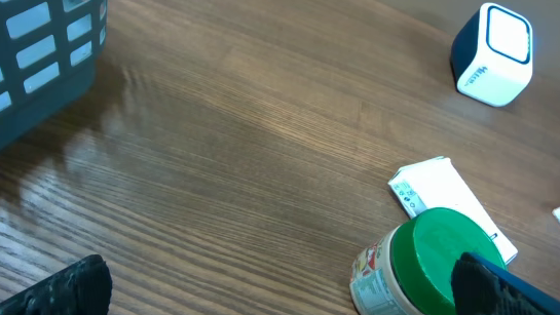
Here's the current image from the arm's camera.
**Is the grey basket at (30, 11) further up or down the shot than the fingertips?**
up

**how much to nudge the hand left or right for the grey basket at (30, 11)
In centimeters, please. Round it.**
left by 13

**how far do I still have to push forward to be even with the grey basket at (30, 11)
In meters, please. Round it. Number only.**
0.12

